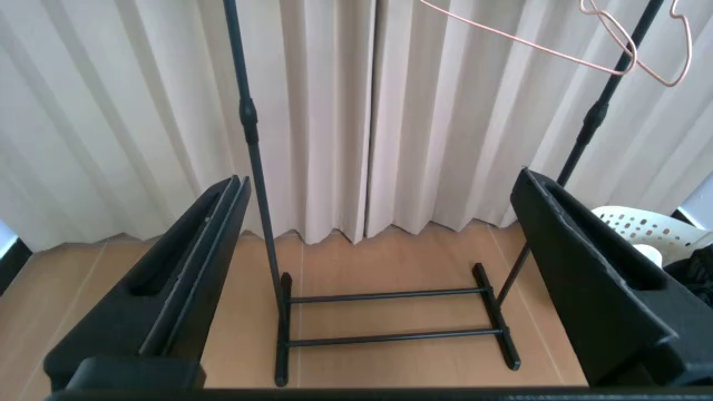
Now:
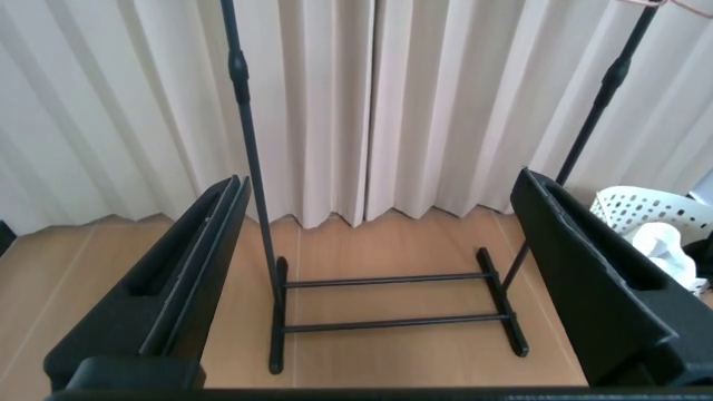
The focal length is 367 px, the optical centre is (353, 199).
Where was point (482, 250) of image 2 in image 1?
[478, 265]
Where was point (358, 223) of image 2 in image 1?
[358, 239]
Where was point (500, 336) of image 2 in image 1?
[494, 350]
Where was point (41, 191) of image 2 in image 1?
[57, 210]
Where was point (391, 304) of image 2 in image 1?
[390, 319]
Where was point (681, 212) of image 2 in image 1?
[666, 231]
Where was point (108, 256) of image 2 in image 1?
[120, 272]
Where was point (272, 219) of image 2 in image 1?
[276, 235]
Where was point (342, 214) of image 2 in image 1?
[343, 230]
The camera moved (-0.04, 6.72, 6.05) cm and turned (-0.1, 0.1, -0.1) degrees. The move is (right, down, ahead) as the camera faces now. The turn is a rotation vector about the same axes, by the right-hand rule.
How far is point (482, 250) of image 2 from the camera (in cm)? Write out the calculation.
In image 1: (478, 265)
Lens distortion: small
With the camera's turn undone = (478, 265) rotated by (0.1, -0.1, 0.1) degrees = (477, 265)
Parallax in y = 265 - 250 = 15 px
Pixels from centre = 265 - 199 = 66 px
Depth = (focal length · move down - pixels from centre · move ahead) / parallax = (367 · 6.72 - 66 · 6.05) / 15 = (2466.24 - 399.3) / 15 = 2066.94 / 15 = 137.8 cm
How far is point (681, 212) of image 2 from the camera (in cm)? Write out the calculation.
In image 1: (666, 231)
Lens distortion: small
With the camera's turn undone = (666, 231) rotated by (0.1, -0.1, 0.1) degrees = (665, 231)
Parallax in y = 231 - 212 = 19 px
Pixels from centre = 231 - 199 = 32 px
Depth = (focal length · move down - pixels from centre · move ahead) / parallax = (367 · 6.72 - 32 · 6.05) / 19 = (2466.24 - 193.6) / 19 = 2272.64 / 19 = 119.6 cm
